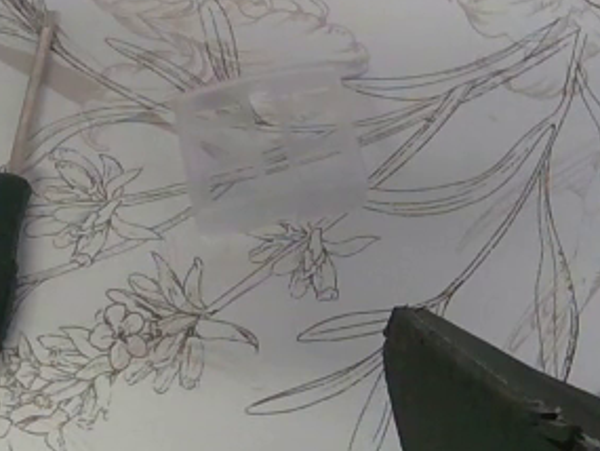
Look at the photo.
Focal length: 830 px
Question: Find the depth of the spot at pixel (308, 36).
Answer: Estimated at 0.317 m.

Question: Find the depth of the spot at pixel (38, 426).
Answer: Estimated at 0.266 m.

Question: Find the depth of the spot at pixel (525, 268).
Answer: Estimated at 0.292 m.

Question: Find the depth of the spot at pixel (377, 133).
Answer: Estimated at 0.305 m.

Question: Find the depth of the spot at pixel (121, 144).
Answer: Estimated at 0.300 m.

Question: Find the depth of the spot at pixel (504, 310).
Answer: Estimated at 0.287 m.

